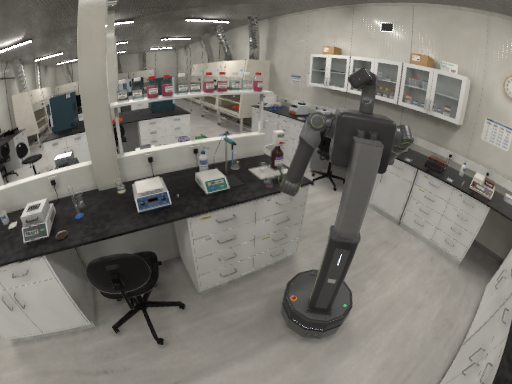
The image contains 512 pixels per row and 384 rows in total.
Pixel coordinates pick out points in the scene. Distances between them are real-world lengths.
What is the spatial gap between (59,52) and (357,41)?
913.8cm

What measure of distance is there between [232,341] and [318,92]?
14.316ft

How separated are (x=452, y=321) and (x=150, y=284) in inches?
98.91

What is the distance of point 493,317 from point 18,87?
418.79 inches

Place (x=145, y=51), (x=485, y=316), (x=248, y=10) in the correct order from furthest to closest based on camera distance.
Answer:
(x=145, y=51) → (x=248, y=10) → (x=485, y=316)

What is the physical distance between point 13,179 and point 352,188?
6478 mm

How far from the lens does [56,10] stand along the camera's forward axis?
6.647 feet

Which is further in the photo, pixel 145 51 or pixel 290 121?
pixel 145 51

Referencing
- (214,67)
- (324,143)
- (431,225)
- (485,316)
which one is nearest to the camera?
(485,316)

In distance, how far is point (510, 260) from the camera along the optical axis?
1.203 m

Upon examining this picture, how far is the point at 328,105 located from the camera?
4.182m

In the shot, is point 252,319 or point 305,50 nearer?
point 252,319

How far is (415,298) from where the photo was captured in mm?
1734

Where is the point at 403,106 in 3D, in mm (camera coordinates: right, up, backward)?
(2171, 1258, -2902)

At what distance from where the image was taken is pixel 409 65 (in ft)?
7.726

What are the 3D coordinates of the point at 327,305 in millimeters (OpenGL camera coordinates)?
(460, -731, -1375)

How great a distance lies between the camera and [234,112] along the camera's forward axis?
570.9cm

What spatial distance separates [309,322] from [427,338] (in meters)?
1.119

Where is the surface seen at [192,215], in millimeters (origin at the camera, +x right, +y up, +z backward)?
(-378, -140, -1384)

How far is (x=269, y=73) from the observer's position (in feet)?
17.888

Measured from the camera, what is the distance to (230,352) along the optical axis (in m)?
1.390

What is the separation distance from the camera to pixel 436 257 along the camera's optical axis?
2.187 meters

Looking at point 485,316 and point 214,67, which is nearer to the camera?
point 485,316
